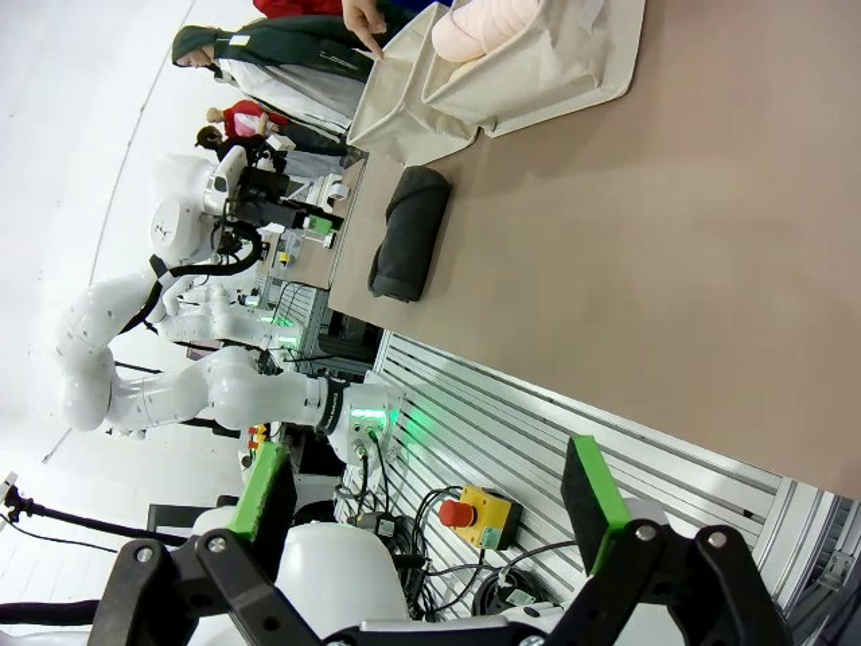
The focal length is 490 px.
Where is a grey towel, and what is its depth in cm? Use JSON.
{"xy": [410, 236], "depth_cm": 71.7}
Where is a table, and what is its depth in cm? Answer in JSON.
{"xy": [646, 269], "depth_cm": 38.8}
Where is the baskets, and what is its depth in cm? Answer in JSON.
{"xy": [511, 69], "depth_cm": 46.5}
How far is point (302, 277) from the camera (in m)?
2.351
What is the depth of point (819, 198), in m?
0.253
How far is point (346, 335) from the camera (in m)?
2.149
